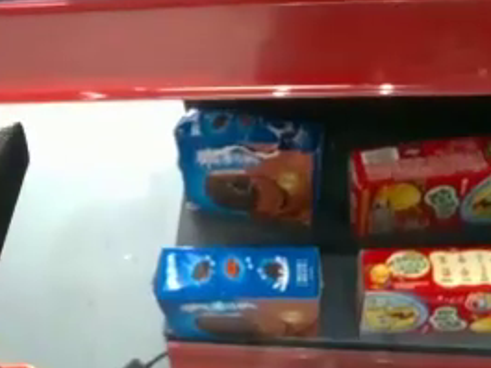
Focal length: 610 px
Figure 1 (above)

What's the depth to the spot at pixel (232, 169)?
The spot at pixel (232, 169) appears at a camera distance of 0.595 m.
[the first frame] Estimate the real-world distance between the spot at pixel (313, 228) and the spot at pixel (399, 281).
The spot at pixel (399, 281) lies at a distance from the spot at pixel (313, 228) of about 0.144 m.
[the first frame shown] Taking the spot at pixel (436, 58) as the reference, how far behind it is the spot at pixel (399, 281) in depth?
Along the optical axis, the spot at pixel (399, 281) is offset behind the spot at pixel (436, 58) by 0.274 m.
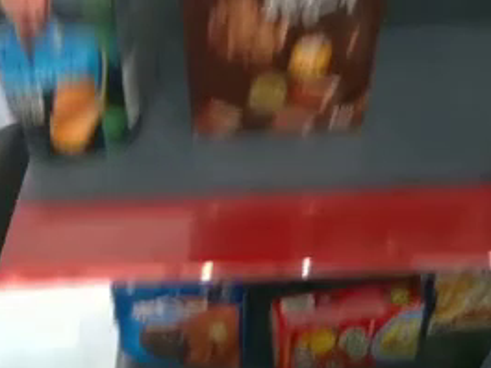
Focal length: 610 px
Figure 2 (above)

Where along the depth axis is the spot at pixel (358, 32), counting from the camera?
The distance from the camera to the spot at pixel (358, 32) is 0.276 m.
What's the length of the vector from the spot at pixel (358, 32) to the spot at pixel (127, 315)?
Measured point to point, the spot at pixel (358, 32) and the spot at pixel (127, 315) are 0.451 m apart.
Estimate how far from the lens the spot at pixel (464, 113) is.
Looking through the camera, the spot at pixel (464, 113) is about 0.331 m away.
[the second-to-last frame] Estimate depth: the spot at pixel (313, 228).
The depth at the spot at pixel (313, 228) is 0.627 m.
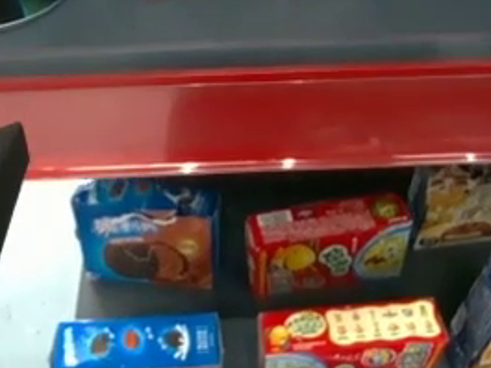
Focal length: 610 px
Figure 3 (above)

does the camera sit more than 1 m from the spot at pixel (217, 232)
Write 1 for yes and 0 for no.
0
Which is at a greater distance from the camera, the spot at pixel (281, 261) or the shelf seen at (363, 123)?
Checking the spot at pixel (281, 261) against the shelf seen at (363, 123), the farther from the camera turns out to be the spot at pixel (281, 261).
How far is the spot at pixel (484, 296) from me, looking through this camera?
The spot at pixel (484, 296) has a depth from the camera of 0.496 m.
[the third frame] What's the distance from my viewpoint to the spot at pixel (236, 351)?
Relative to the camera, the spot at pixel (236, 351) sits at a depth of 0.570 m.
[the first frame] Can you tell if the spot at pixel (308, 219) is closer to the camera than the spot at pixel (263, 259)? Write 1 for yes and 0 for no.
0
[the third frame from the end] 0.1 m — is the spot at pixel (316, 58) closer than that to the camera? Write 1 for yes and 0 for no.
0
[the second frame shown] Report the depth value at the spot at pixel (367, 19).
The depth at the spot at pixel (367, 19) is 0.271 m.
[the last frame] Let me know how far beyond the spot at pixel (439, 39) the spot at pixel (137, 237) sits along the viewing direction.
Taking the spot at pixel (439, 39) as the reference, the spot at pixel (137, 237) is farther away by 0.355 m.
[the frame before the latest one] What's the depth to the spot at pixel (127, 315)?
The spot at pixel (127, 315) appears at a camera distance of 0.635 m.
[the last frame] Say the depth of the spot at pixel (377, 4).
Measured from the camera, the spot at pixel (377, 4) is 0.244 m away.
